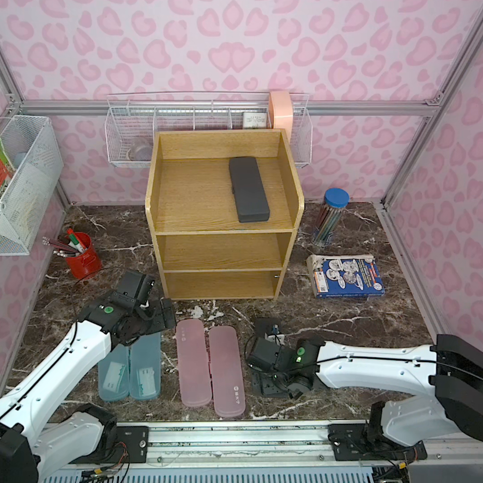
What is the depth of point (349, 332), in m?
0.916
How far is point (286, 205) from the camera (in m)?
0.779
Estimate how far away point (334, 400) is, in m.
0.810
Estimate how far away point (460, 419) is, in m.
0.439
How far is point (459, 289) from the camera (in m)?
0.936
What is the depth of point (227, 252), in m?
0.885
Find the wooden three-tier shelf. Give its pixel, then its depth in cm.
(206, 253), 88.6 cm
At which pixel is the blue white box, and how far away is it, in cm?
(331, 275), 100.1 cm
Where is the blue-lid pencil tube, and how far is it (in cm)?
(336, 199), 96.4 cm
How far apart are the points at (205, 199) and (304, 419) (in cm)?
56.3
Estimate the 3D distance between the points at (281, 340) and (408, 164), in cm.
76.2
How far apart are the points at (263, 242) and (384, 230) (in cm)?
52.2
